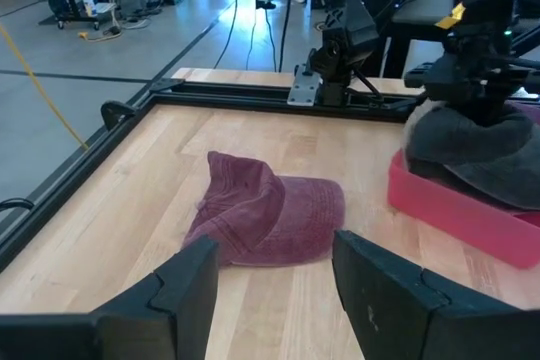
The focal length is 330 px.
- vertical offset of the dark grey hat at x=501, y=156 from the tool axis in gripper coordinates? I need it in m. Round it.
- down 0.04 metres
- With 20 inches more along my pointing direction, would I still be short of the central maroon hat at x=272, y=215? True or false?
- false
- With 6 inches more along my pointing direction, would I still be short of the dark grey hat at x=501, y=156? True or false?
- true
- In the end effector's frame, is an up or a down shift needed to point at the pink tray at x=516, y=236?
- down
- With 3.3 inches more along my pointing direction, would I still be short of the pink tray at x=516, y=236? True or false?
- true
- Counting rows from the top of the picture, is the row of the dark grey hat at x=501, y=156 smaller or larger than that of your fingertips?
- smaller
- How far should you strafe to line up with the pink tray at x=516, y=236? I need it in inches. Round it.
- right 11 inches
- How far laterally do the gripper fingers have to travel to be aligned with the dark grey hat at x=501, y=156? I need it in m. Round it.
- right 0.27 metres
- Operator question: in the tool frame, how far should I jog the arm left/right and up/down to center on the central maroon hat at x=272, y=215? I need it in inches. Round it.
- right 1 inch / down 4 inches
